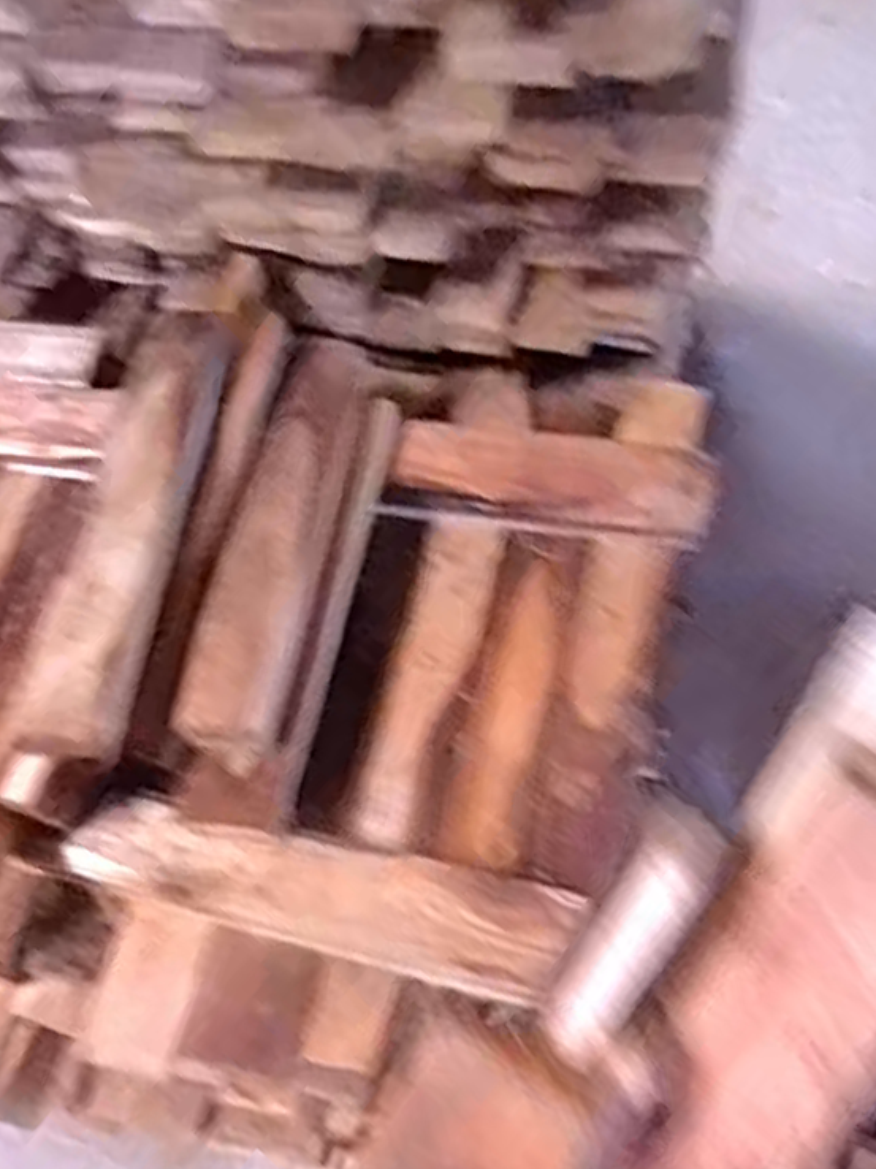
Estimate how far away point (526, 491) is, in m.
0.656
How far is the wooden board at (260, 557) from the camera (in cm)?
62.7
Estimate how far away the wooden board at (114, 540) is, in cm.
59.2
